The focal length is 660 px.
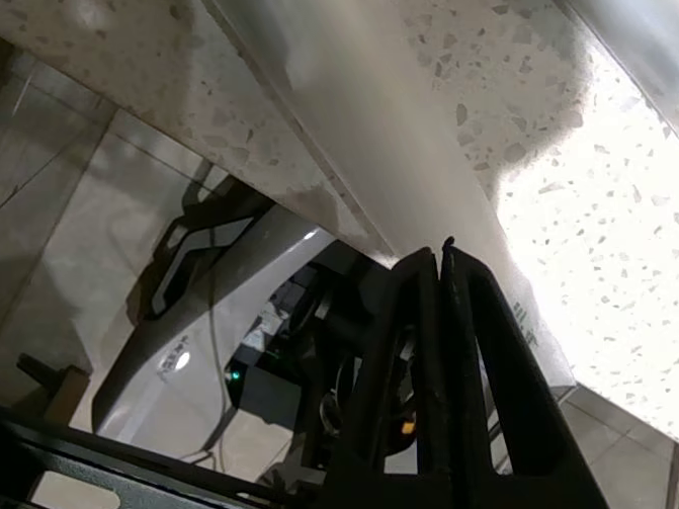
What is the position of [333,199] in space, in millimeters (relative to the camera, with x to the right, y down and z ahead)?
(-1, -15, 191)

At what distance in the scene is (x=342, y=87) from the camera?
165 mm

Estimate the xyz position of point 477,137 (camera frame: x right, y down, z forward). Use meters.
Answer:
(0.038, -0.032, 0.183)

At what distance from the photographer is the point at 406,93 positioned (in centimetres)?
17.1

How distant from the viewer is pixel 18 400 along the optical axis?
126.0cm

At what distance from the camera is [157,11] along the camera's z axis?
0.17 metres

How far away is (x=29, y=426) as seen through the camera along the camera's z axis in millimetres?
264

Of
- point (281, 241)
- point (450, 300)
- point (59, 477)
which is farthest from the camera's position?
point (281, 241)

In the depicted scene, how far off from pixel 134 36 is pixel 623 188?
0.460 ft

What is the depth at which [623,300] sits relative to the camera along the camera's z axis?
0.680ft

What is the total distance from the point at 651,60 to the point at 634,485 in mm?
1520

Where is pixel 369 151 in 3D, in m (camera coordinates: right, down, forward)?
(0.008, -0.026, 0.172)

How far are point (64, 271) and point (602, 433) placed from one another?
113.1 centimetres

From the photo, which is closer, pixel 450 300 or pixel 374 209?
pixel 450 300

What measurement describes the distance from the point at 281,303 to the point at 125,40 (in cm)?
80.6

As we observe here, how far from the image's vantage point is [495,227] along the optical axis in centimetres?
18.9

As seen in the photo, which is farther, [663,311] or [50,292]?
[50,292]

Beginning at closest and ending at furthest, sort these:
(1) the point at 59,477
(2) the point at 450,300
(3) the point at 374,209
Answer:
(2) the point at 450,300 < (3) the point at 374,209 < (1) the point at 59,477

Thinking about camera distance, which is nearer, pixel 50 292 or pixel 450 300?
pixel 450 300

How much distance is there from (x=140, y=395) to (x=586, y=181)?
91.0cm

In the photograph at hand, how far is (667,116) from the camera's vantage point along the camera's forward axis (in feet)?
0.58

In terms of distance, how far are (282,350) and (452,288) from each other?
0.92 m

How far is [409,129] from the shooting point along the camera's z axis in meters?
0.17
